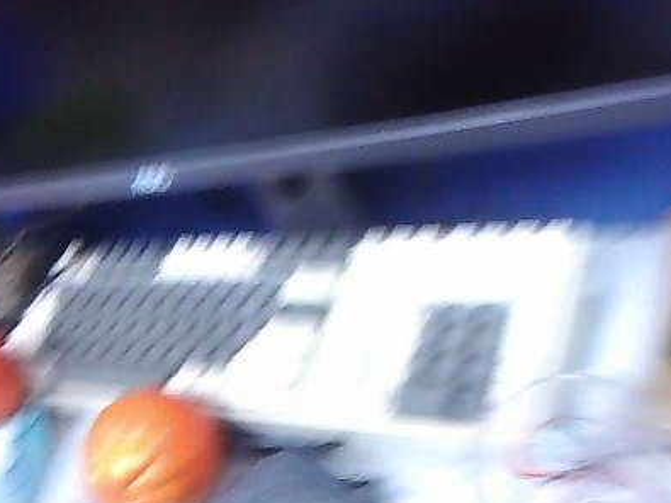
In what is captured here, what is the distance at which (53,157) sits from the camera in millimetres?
431

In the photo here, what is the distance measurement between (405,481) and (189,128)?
20.6cm

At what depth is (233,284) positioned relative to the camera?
1.743ft

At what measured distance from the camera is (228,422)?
45.7cm

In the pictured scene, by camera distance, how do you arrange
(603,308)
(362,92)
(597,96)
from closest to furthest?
(597,96) < (362,92) < (603,308)

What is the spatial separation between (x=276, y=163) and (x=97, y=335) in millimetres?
262

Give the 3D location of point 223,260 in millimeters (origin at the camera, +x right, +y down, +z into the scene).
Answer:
(-79, 7, 554)

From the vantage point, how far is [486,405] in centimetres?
37.6

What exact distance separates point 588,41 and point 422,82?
2.62 inches

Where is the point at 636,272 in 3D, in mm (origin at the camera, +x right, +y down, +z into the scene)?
(172, 12, 431)

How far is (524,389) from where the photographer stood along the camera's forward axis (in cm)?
37.1

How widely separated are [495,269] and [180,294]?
0.233m

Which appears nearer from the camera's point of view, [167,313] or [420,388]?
[420,388]

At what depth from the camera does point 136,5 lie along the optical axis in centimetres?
33.8

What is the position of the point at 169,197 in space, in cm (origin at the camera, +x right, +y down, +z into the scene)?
(-13.6, -4.4, 65.2)

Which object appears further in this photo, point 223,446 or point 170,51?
point 223,446

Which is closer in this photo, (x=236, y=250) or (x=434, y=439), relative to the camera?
(x=434, y=439)

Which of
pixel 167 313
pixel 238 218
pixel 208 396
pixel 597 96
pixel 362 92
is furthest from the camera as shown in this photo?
pixel 238 218

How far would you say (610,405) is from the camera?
319 millimetres

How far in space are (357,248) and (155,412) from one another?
15.9 cm

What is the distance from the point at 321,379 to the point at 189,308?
13.8 cm

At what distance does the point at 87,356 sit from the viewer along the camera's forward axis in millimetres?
558

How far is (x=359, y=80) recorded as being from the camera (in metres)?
0.322
